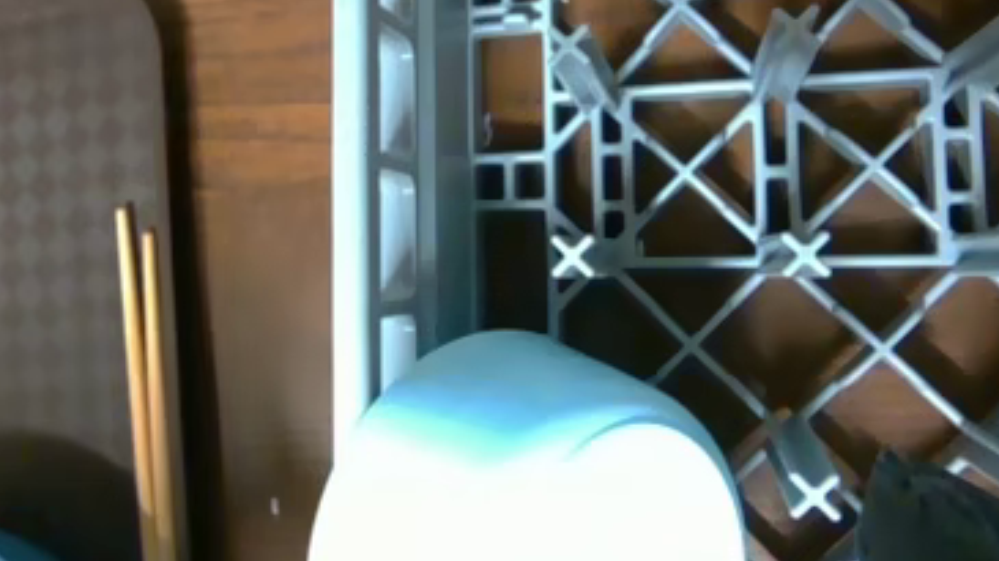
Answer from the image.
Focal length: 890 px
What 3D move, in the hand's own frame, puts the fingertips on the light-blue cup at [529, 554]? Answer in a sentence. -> It's 25 mm right, 74 mm down and 68 mm forward in the gripper's frame.
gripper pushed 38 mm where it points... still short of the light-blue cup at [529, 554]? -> yes
